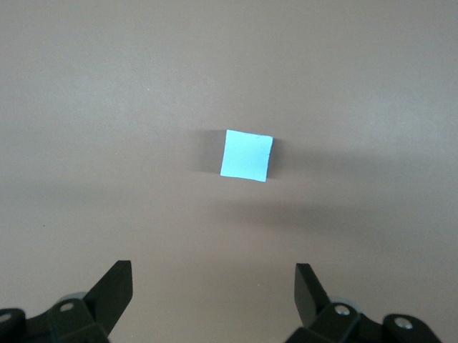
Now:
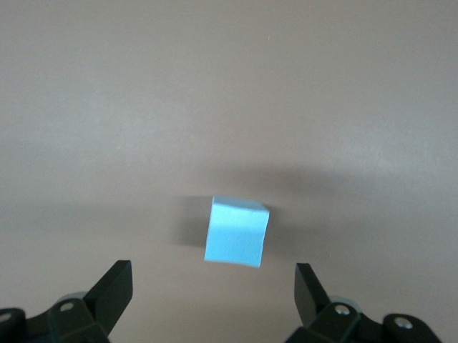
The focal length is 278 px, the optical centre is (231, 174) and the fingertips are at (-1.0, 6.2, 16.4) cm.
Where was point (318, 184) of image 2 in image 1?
[317, 119]
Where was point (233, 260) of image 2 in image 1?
[243, 177]
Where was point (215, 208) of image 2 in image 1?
[228, 137]
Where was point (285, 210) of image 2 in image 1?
[289, 142]
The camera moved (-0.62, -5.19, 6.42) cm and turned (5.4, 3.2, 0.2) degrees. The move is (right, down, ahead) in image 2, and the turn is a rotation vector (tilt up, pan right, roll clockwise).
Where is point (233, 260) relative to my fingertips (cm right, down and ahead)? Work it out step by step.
Same point in image 1: (243, 177)
Lens distortion: small
Corrected for the turn = (243, 177) rotated by (-5.4, -3.2, -0.2) degrees = (228, 203)
Parallax in y = 203 - 260 = -57 px
Pixels from centre = 203 - 174 = 29 px
Depth = (focal length * move down - pixels from centre * move ahead) / parallax = (278 * (-5.19) - 29 * 6.42) / (-57) = (-1442.82 - 186.18) / (-57) = -1629 / (-57) = 28.6 cm
Right of the camera = (x - centre x) * depth / focal length = (233 - 231) * 28.6 / 278 = 0.2 cm
Down from the camera = (y - centre y) * depth / focal length = (260 - 174) * 28.6 / 278 = 8.8 cm
From the fingertips = (right, down, depth) - fingertips = (0.2, 8.8, 28.6) - (-1.0, 6.2, 16.4) = (1.2, 2.6, 12.2) cm
Between the fingers? no
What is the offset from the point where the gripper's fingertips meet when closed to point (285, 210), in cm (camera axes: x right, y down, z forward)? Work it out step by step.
Same point in image 1: (289, 142)
Lens distortion: small
Corrected for the turn = (289, 142) rotated by (-5.4, -3.2, -0.2) degrees = (273, 168)
Parallax in y = 168 - 210 = -42 px
Pixels from centre = 168 - 174 = -6 px
Depth = (focal length * move down - pixels from centre * move ahead) / parallax = (278 * (-5.19) - (-6) * 6.42) / (-42) = (-1442.82 - (-38.52)) / (-42) = -1404.3 / (-42) = 33.4 cm
Right of the camera = (x - centre x) * depth / focal length = (285 - 231) * 33.4 / 278 = 6.5 cm
Down from the camera = (y - centre y) * depth / focal length = (210 - 174) * 33.4 / 278 = 4.3 cm
From the fingertips = (right, down, depth) - fingertips = (6.5, 4.3, 33.4) - (-1.0, 6.2, 16.4) = (7.5, -1.9, 17.0) cm
Between the fingers? no
